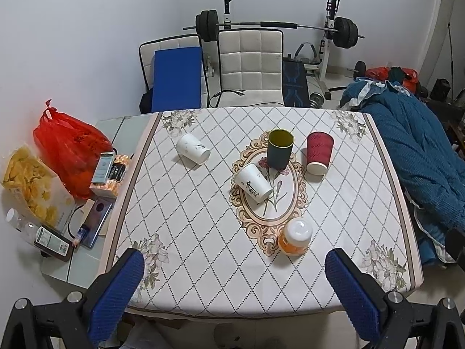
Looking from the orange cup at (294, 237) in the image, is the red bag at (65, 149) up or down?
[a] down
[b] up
[b]
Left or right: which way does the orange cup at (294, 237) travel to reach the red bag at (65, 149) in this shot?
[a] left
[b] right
[a]
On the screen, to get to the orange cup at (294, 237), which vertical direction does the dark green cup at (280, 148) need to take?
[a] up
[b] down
[b]
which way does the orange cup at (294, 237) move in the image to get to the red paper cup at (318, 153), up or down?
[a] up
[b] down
[a]
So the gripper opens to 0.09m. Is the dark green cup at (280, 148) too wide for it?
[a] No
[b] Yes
[a]
